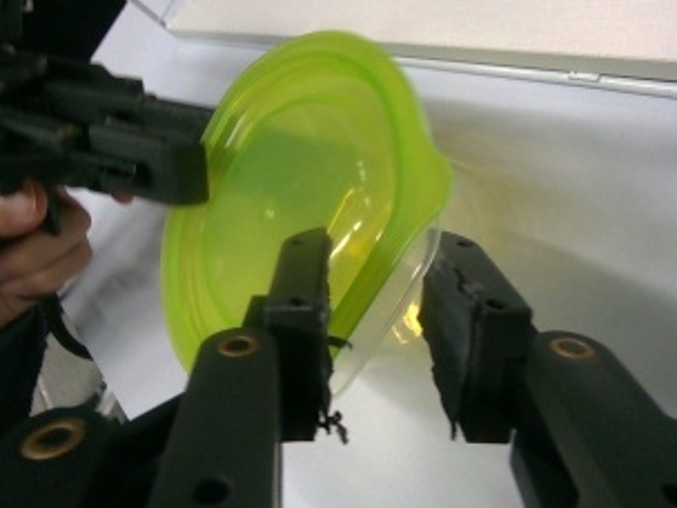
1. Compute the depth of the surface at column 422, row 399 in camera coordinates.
15.7 cm
